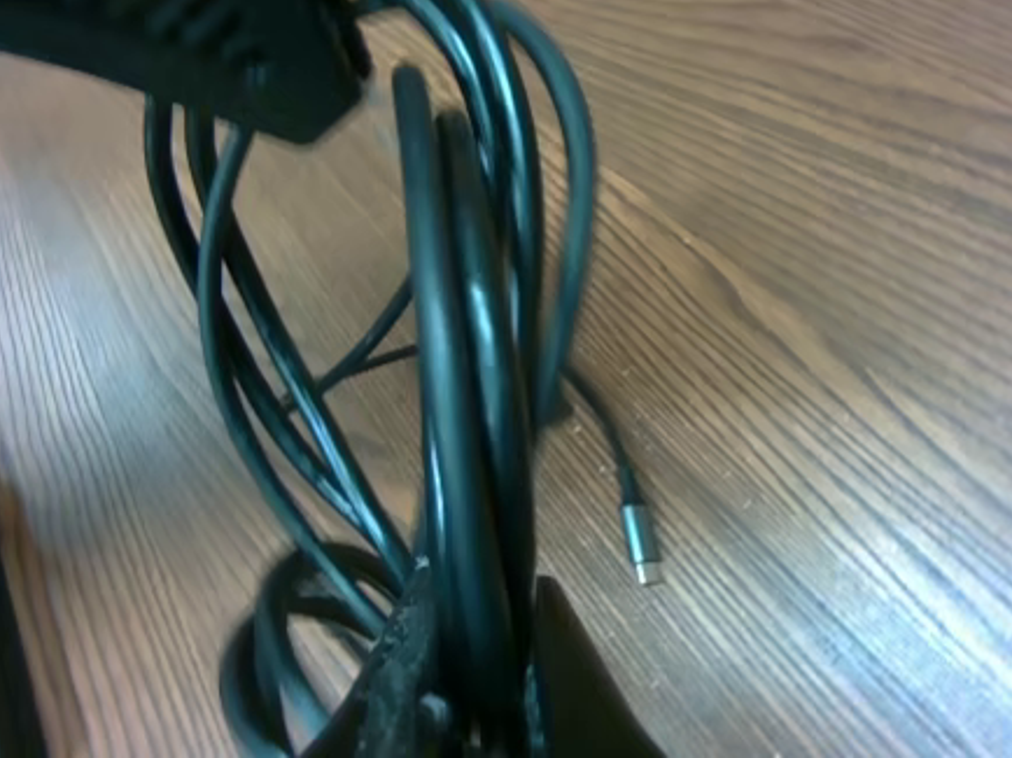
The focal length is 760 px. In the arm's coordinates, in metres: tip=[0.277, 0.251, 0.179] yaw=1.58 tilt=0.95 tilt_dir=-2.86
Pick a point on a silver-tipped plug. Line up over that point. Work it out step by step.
Silver-tipped plug: pixel (642, 553)
Going straight down, the gripper lands at: (510, 612)
Gap right in the image ≈ -0.021 m (as if seen from straight overhead; perspective puts the point's pixel right of the landing spot)
Gap up in the image ≈ 0.043 m
Image right, in the arm's axes = (cos(yaw), sin(yaw)) = (cos(1.58), sin(1.58)) = (-0.009, 1.000)
Image up, in the arm's axes = (-sin(yaw), cos(yaw)) = (-1.000, -0.009)
Move = gap right × image right + gap up × image up = -0.021 × (-0.009, 1.000) + 0.043 × (-1.000, -0.009) = (-0.043, -0.021) m
New position = tip + move = (0.277, 0.251) + (-0.043, -0.021) = (0.234, 0.230) m
Length of the move = √((-0.043)² + (-0.021)²) = 0.048 m
Lined up to begin with (within 0.02 m)? 0.048 ≥ 0.02, so no
